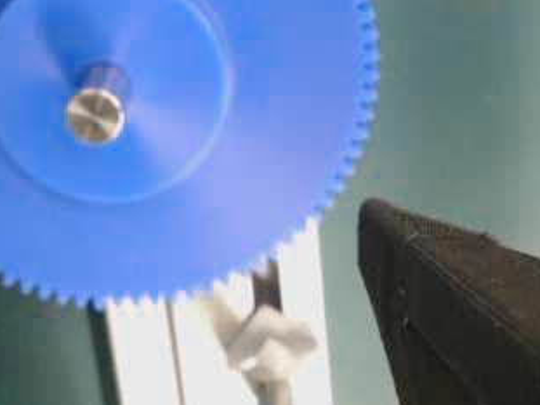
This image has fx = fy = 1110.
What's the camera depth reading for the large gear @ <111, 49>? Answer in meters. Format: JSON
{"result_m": 0.236}
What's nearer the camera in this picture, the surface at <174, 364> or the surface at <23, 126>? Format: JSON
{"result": "surface at <23, 126>"}
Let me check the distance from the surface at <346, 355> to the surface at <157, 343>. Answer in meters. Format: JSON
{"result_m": 0.068}
